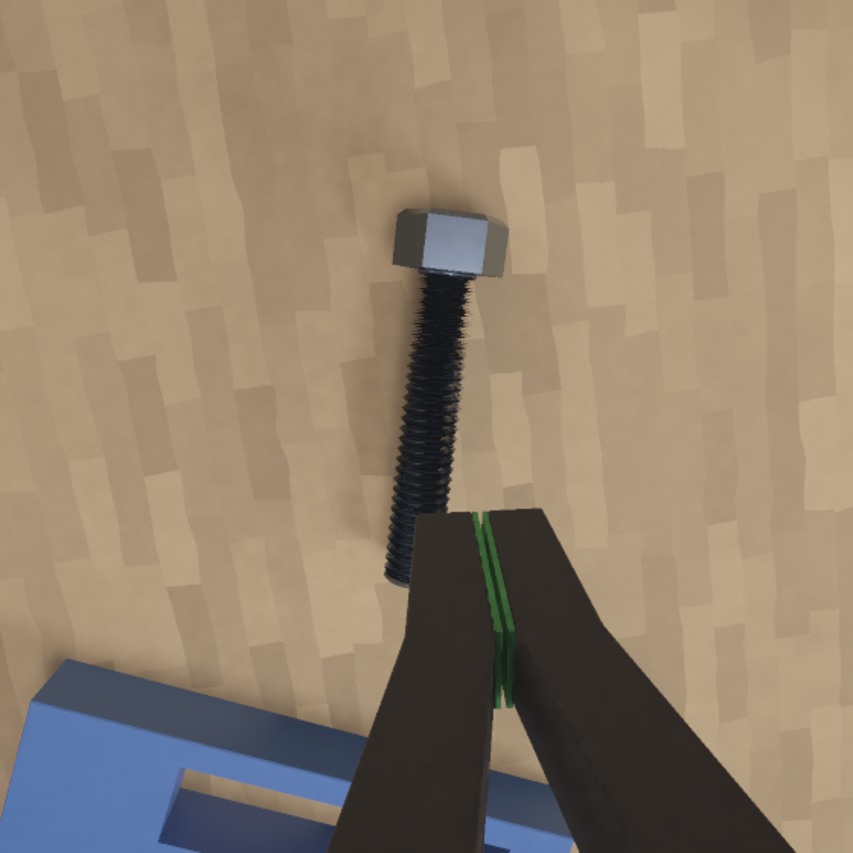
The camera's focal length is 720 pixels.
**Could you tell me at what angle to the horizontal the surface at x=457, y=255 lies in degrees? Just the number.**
0

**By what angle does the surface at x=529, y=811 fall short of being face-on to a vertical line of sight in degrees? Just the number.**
90

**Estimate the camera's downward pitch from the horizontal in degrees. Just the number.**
79

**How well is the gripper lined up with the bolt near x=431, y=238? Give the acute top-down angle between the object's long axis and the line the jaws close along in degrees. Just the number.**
81

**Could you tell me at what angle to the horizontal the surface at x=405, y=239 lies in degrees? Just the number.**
60

